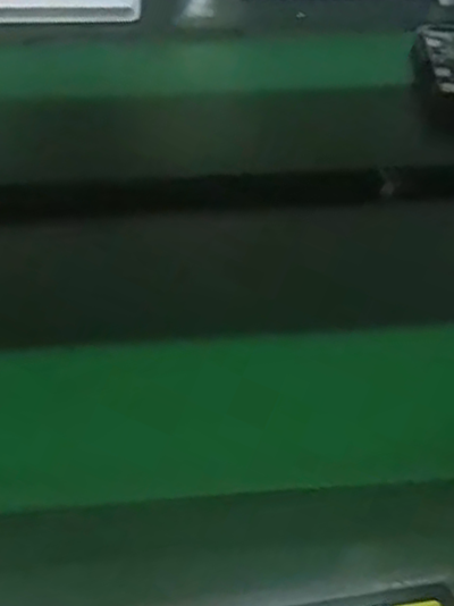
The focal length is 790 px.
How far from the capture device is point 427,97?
0.801 m

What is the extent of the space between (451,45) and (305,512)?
58.9 centimetres

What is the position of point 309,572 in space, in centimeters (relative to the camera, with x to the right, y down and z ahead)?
(4.6, 15.1, 43.2)

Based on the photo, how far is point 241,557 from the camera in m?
0.442

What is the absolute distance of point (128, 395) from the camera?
57.1 cm

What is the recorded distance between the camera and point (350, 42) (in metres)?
0.943

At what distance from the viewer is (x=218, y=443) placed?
0.552m

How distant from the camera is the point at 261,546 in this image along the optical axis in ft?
1.466

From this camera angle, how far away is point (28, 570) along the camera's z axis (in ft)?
1.392

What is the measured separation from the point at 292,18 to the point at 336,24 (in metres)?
0.052

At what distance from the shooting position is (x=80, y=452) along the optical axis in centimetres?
53.5

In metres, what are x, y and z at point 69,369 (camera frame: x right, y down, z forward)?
(-0.116, 0.050, 0.574)

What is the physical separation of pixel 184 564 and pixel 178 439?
0.126 m

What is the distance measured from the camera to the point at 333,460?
52.9cm

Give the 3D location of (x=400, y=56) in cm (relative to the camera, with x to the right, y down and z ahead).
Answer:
(19.5, -27.6, 93.7)
